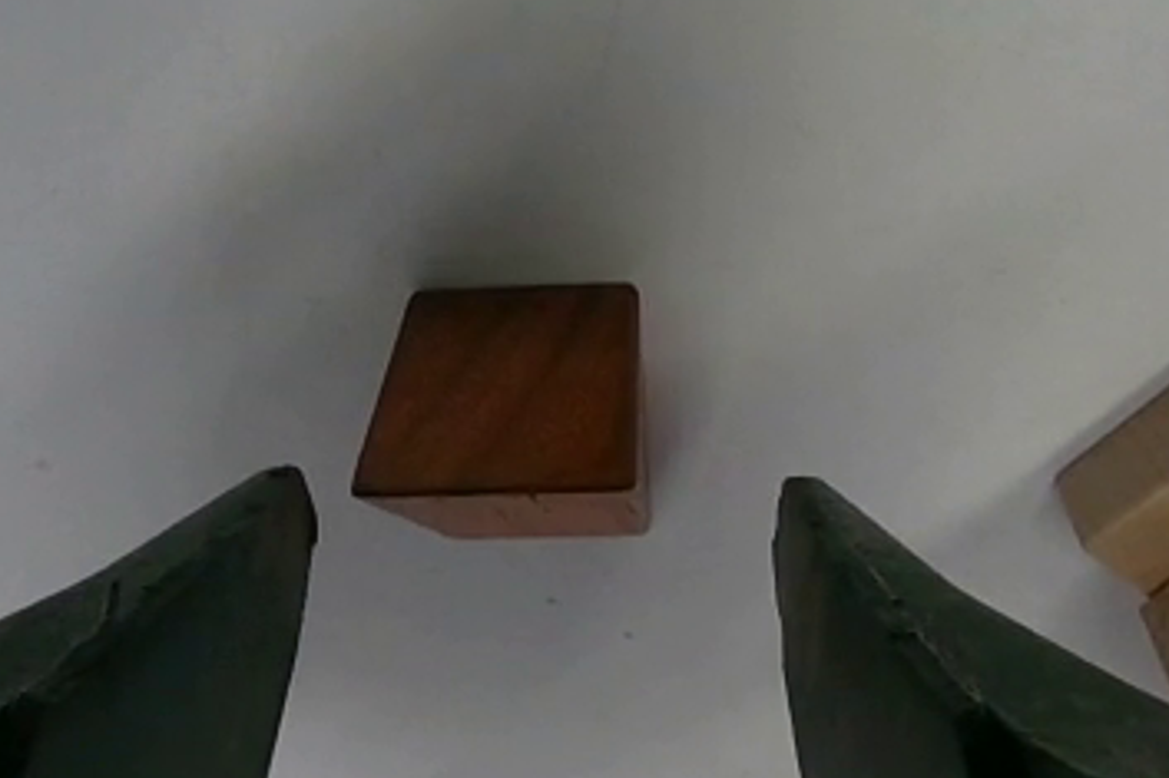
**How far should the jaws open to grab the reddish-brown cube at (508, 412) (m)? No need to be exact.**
Roughly 0.03 metres.

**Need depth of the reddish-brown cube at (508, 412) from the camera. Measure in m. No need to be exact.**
The reddish-brown cube at (508, 412) sits about 0.14 metres away.

